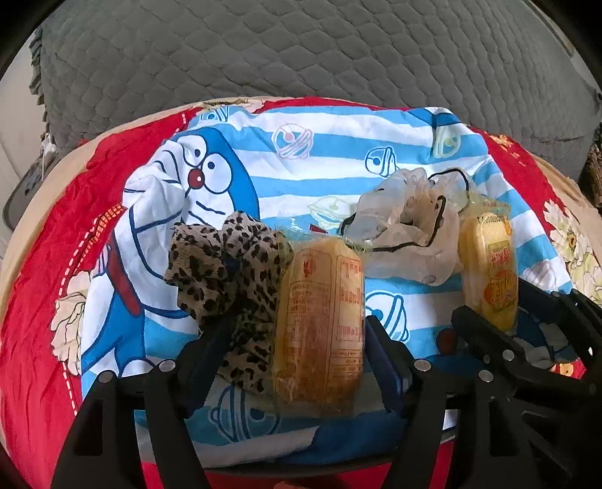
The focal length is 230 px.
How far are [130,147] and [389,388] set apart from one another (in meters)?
0.367

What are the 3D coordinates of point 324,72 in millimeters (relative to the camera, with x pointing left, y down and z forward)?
(-50, -336, 321)

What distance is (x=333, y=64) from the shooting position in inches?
12.19

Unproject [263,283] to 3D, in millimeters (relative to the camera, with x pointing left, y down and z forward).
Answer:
(16, 12, 112)

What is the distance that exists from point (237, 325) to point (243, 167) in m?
0.140

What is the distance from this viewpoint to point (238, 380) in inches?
4.09

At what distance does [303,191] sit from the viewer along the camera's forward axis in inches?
7.49

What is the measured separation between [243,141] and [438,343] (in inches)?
8.43

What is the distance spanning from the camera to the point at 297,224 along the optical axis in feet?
0.560

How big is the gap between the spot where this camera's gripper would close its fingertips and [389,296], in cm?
6.0

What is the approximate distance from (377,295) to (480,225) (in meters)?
0.079

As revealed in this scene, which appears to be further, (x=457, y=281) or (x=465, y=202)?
(x=457, y=281)

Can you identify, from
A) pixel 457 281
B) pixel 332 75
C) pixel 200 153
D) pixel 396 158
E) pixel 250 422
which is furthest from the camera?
pixel 332 75

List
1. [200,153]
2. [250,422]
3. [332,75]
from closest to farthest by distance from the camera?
[250,422] < [200,153] < [332,75]

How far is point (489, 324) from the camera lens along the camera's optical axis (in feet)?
0.293

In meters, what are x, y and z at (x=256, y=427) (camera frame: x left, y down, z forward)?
(0.021, 0.085, 0.093)

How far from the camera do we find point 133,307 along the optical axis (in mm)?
106

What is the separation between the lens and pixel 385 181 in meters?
0.152

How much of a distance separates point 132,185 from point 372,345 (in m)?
0.178

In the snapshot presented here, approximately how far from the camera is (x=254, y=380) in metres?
0.102

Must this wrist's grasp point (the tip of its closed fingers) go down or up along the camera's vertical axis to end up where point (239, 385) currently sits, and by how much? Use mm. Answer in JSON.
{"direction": "down", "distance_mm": 31}

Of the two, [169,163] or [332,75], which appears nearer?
[169,163]

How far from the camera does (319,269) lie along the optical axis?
0.105m

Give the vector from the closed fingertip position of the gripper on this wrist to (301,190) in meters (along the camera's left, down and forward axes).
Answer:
(-0.004, -0.091, 0.060)

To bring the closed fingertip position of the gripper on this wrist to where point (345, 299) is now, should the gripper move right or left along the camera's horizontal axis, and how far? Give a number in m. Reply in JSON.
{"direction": "right", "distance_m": 0.022}

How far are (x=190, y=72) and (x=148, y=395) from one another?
0.471 metres

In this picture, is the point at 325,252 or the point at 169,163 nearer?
the point at 325,252
